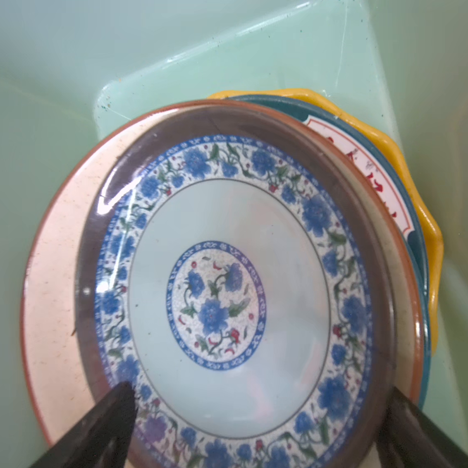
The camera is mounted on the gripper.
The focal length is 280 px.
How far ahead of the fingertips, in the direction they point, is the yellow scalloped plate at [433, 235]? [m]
Around 0.057m
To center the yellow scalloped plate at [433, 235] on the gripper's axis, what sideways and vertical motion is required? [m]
Right: 0.089m; up: 0.028m
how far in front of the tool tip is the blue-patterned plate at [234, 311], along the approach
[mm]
Around 43mm
